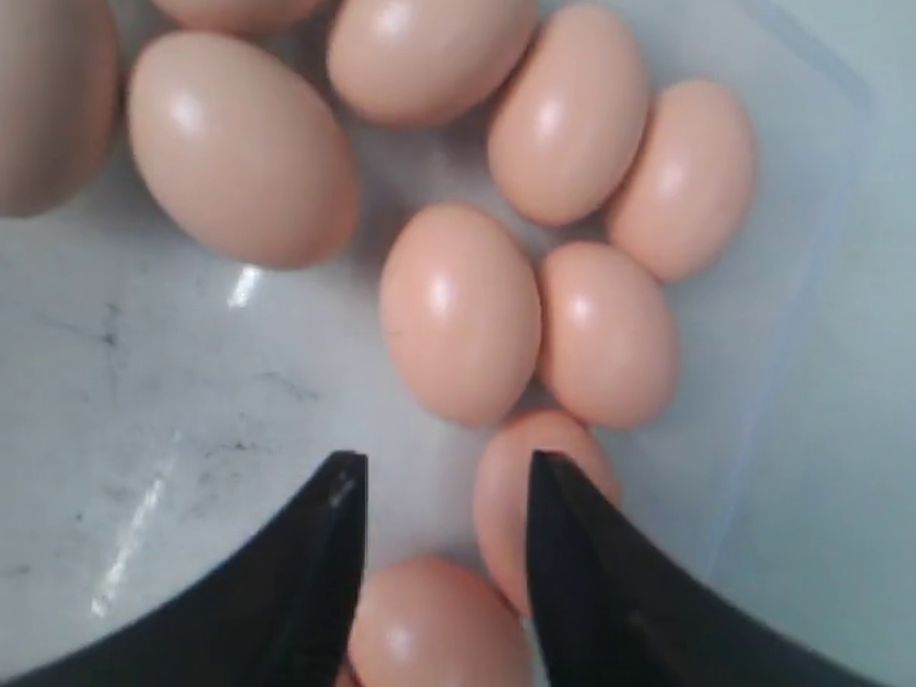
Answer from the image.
(1) Please give the horizontal and the vertical move that line up the jaws with the brown egg at (681, 203). Tell me briefly.
Solution: Just 0.064 metres right and 0.032 metres up.
(2) 0.04 metres forward along the gripper axis — would that still leave it short of the brown egg at (681, 203)?
Solution: Yes.
